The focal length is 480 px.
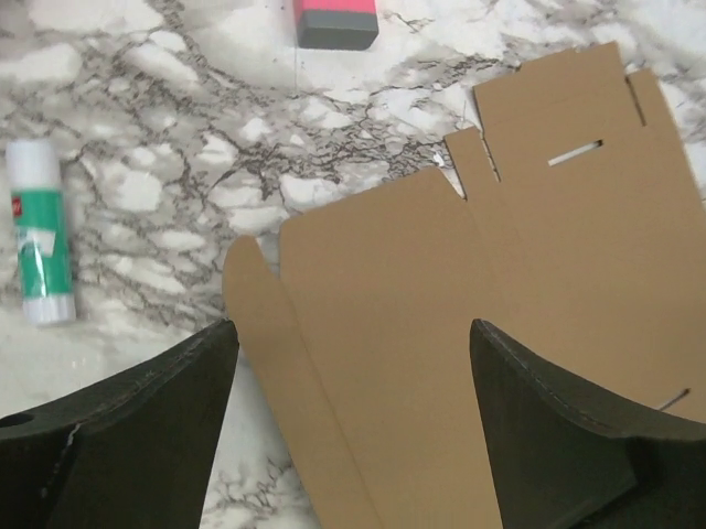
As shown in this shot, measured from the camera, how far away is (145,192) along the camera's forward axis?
0.24 meters

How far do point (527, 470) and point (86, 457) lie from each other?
79 mm

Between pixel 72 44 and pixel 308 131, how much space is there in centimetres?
12.2

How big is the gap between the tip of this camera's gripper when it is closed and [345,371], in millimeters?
126

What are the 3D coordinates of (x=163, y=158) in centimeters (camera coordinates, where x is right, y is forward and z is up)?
(-9.7, 24.9, 5.4)

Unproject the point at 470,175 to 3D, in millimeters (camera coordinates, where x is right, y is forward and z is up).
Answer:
(75, 302, 57)

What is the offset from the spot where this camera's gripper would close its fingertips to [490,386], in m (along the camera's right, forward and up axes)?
(0.036, -0.027, -0.011)

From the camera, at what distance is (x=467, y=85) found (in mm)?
307

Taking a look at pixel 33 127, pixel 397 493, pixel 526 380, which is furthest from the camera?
pixel 397 493

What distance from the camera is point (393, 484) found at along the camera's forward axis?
10.74 inches

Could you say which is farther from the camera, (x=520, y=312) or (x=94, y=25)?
(x=520, y=312)

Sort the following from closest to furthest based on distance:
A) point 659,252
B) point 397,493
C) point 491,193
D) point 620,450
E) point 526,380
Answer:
point 620,450 → point 526,380 → point 397,493 → point 491,193 → point 659,252

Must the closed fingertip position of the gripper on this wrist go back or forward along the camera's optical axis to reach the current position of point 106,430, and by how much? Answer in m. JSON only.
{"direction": "back", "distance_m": 0.072}

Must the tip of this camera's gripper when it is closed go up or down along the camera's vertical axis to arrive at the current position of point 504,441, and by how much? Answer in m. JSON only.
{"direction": "down", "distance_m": 0.021}

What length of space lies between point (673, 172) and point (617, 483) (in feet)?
1.24

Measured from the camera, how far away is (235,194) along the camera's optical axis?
259 mm

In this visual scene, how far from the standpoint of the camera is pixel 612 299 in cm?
33.0

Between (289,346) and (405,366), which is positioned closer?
(289,346)

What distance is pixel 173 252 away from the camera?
0.25 metres

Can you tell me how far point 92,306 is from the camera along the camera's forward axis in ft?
0.77

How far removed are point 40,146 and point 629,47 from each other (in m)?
0.39

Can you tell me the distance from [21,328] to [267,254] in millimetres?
118

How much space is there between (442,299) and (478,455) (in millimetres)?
100

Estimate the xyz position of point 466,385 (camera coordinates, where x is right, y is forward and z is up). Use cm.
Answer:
(7.0, 29.1, -7.5)

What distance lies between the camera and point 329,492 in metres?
0.26

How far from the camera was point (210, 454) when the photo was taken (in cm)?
12.5

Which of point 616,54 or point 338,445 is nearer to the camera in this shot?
point 338,445
